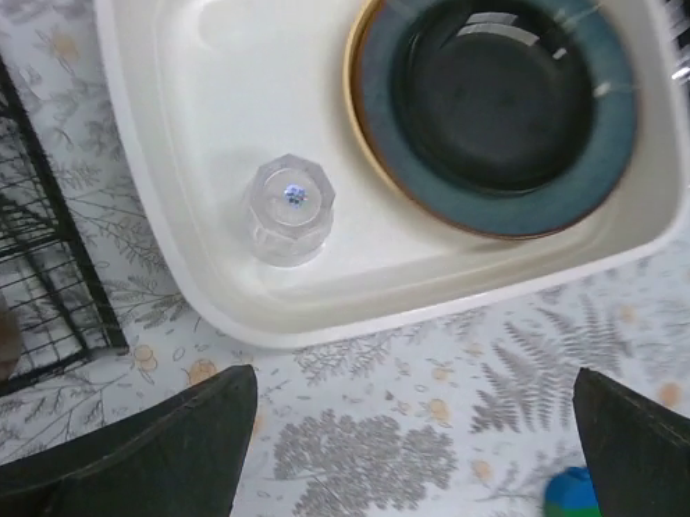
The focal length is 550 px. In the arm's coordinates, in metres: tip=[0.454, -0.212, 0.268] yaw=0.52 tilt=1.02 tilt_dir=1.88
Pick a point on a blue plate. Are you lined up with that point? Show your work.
Blue plate: at (463, 127)
Spot straight below the gripper: (304, 375)
Gap right in the image ~ 0.101 m
Gap up in the image ~ 0.176 m
Image right, in the arm's axes = (cos(yaw), sin(yaw)) = (cos(0.52), sin(0.52)) = (0.868, 0.497)
Image up, in the arm's axes = (-sin(yaw), cos(yaw)) = (-0.497, 0.868)
Move = gap right * image right + gap up * image up = 0.101 * (0.868, 0.497) + 0.176 * (-0.497, 0.868) = (0.000, 0.203) m
New position = tip + move = (0.454, -0.212) + (0.000, 0.203) = (0.454, -0.009) m
Distance to move = sqrt(0.000**2 + 0.203**2) = 0.203 m
Lined up (within 0.02 m)? 0.203 >= 0.02, so no
